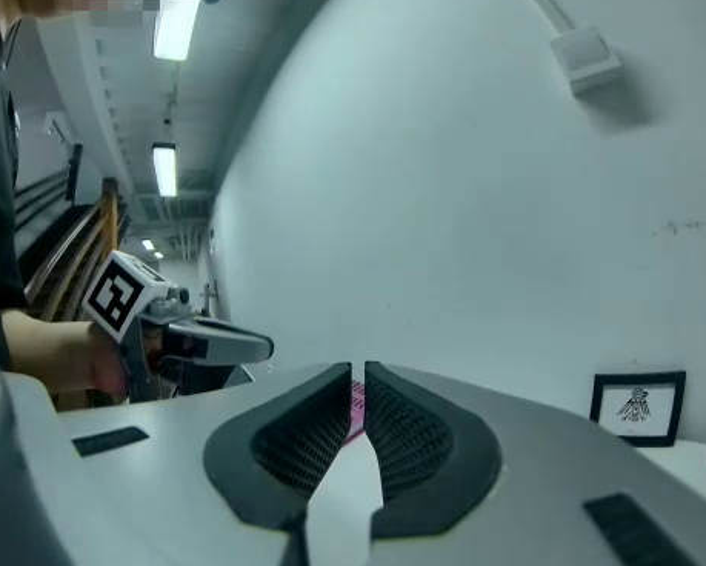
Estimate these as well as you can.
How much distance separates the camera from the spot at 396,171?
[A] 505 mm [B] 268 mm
A
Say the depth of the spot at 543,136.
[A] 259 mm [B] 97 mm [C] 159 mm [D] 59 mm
A
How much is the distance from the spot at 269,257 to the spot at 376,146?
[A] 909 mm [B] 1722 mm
A
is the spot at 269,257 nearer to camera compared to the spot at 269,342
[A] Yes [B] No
B
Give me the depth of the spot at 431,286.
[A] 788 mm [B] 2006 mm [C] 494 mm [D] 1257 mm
C
